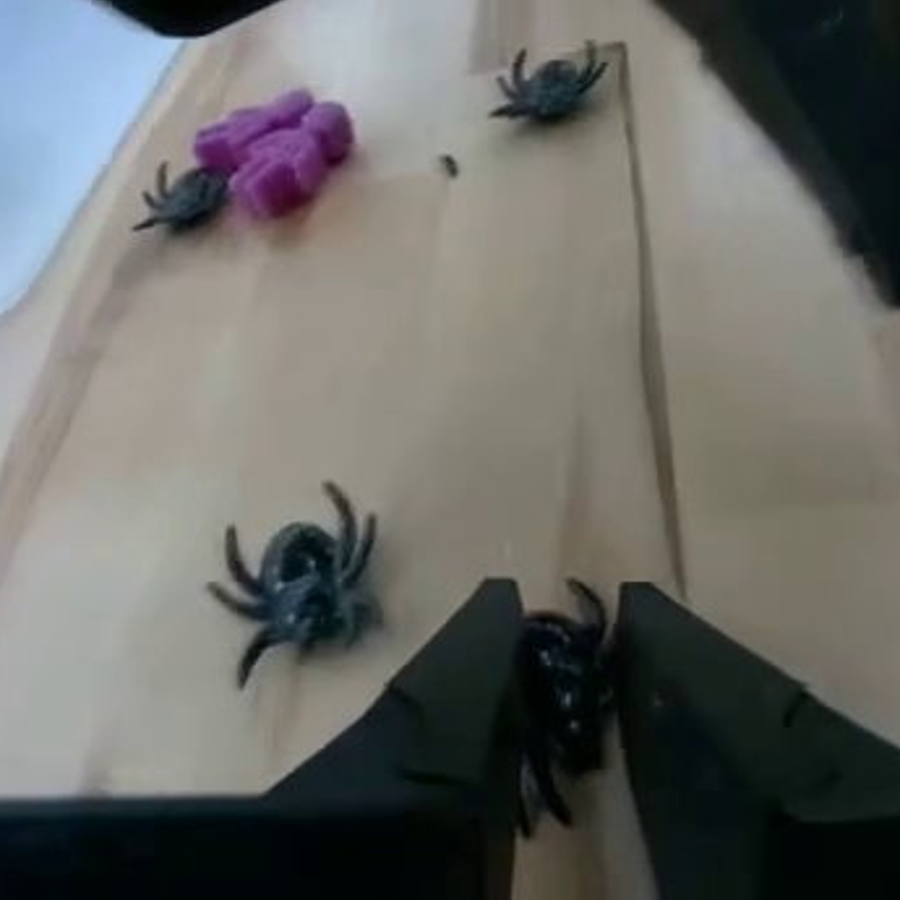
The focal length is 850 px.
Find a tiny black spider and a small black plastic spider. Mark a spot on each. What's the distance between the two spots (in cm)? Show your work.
Tiny black spider: pixel (183, 202), depth ≈ 21.4 cm
Small black plastic spider: pixel (543, 97), depth ≈ 20.2 cm
Gap in the image plane ≈ 9.3 cm
Depth gap = 21.4 - 20.2 = 1.2 cm
Total distance = √(gap in the image plane² + depth gap²) = √(9.3² + 1.2²) = 9.4 cm
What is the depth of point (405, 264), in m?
0.18
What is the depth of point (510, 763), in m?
0.07
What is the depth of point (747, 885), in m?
0.06
